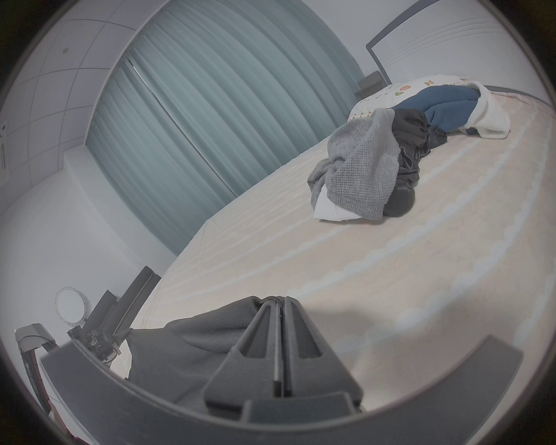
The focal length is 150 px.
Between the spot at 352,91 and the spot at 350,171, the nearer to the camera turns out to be the spot at 350,171.
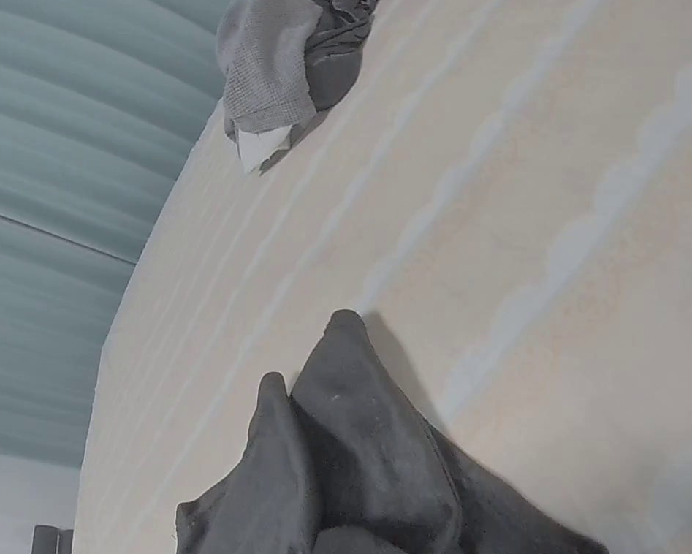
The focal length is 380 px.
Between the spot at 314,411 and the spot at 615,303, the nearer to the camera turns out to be the spot at 615,303.
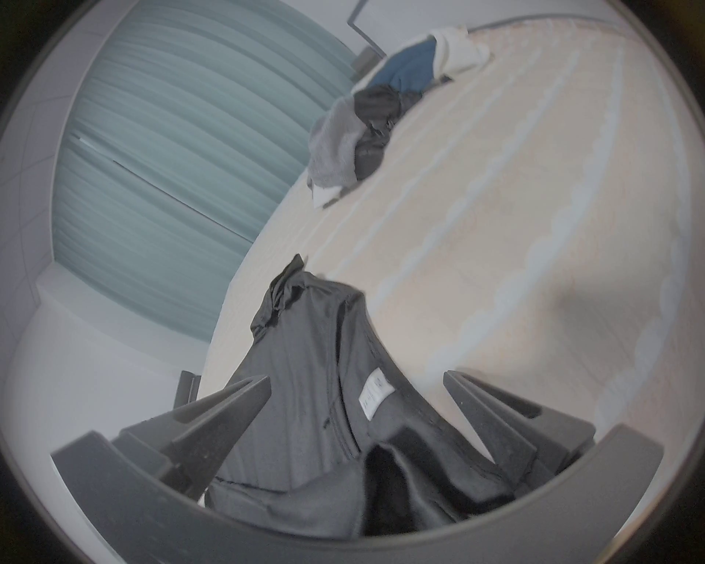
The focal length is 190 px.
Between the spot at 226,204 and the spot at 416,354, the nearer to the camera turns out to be the spot at 416,354.
